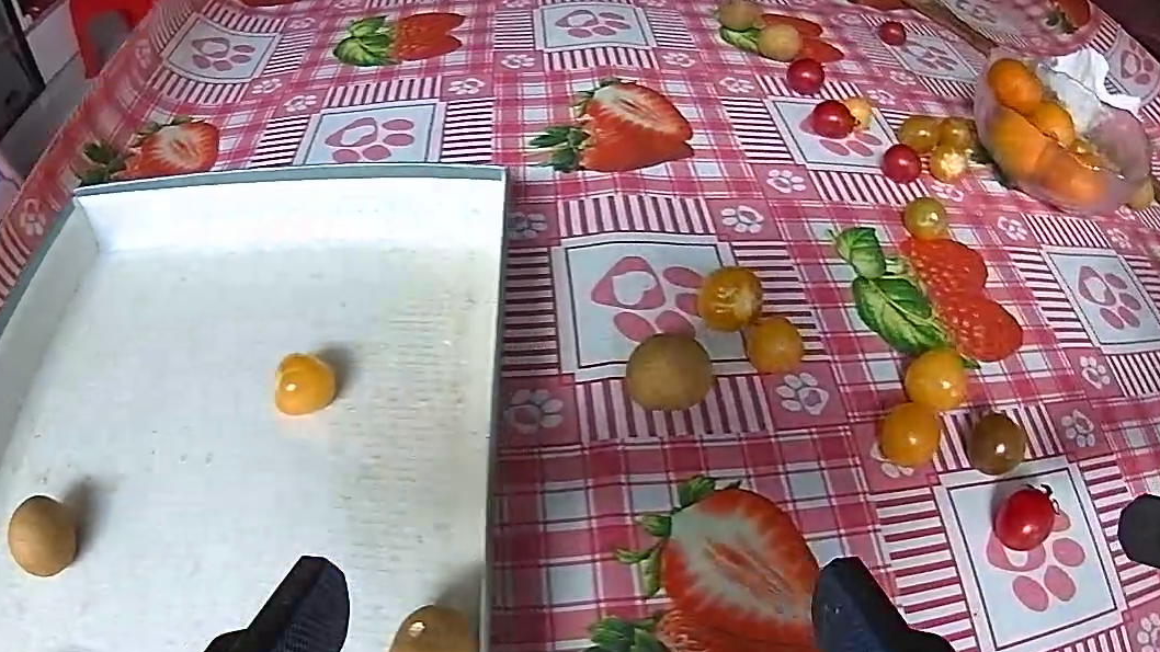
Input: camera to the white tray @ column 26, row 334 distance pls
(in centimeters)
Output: 21.1
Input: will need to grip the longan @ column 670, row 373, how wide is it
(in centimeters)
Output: 2.9
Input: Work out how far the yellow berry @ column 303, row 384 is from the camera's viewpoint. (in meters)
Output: 0.207
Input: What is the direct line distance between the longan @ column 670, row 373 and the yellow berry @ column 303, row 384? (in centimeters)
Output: 11.8
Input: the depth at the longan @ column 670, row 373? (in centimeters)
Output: 21.1
